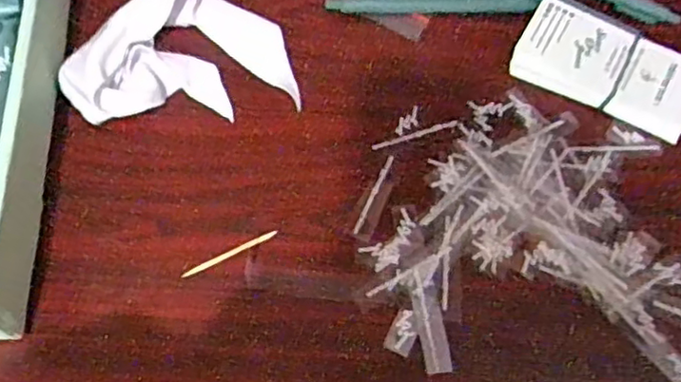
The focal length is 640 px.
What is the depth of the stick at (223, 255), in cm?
36.4
